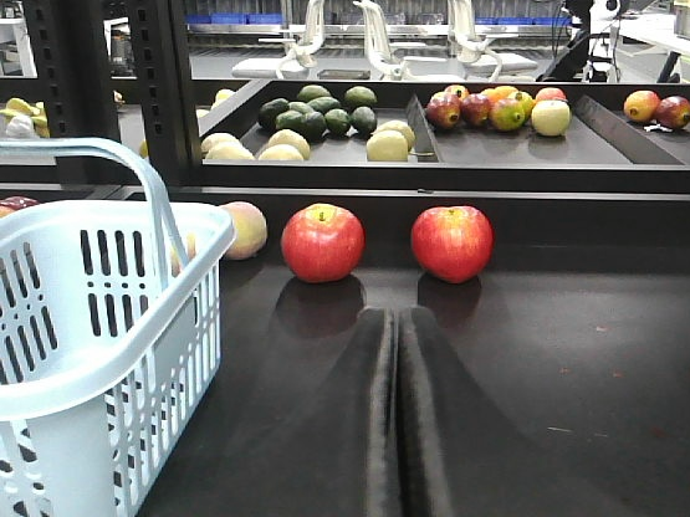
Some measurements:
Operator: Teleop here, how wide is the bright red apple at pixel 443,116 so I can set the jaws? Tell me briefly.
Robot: 0.07m or so.
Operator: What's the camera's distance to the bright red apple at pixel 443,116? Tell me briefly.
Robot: Somewhere near 1.35m.
